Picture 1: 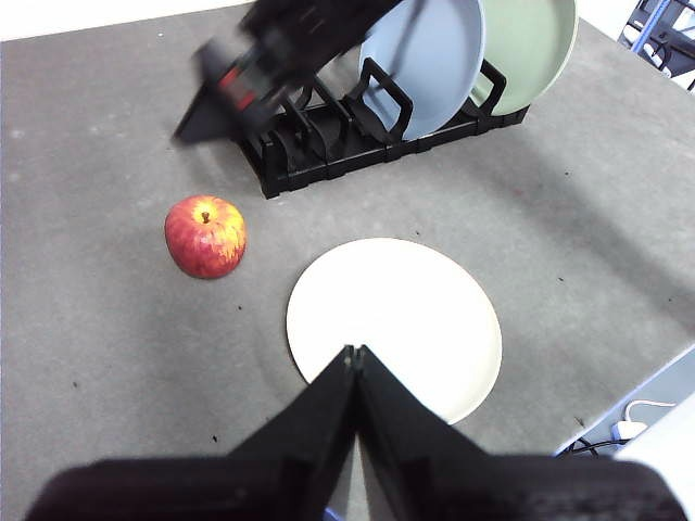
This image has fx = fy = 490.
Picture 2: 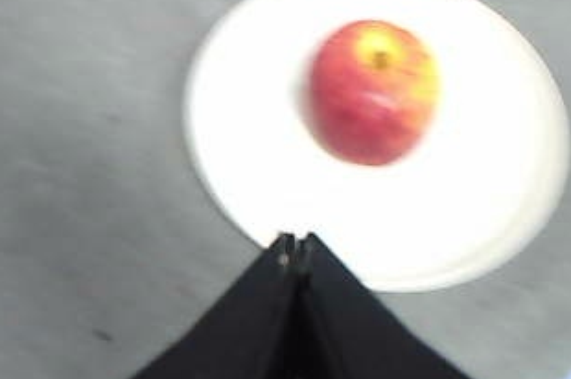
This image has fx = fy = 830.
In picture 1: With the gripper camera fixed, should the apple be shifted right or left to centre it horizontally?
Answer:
Right
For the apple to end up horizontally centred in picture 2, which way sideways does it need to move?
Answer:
Left
